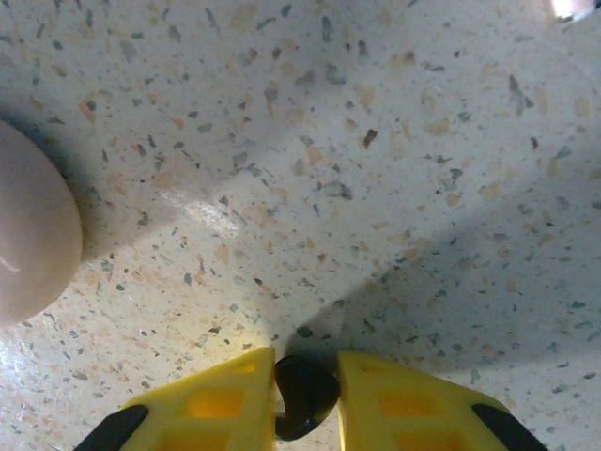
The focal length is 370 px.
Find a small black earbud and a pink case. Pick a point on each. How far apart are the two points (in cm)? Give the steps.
Small black earbud: at (305, 397), depth ≈ 8.3 cm
Pink case: at (33, 230), depth ≈ 7.1 cm
Offset in the image plane ≈ 6.6 cm
Depth offset = 8.3 - 7.1 = 1.2 cm
Straight-line distance = sqrt(offset in the image plane^2 + depth offset^2) = sqrt(6.6^2 + 1.2^2) = 6.7 cm
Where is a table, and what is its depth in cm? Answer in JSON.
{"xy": [394, 141], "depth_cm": 6.9}
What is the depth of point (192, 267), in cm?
8.7
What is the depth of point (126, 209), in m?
0.08
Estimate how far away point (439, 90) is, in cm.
6.5
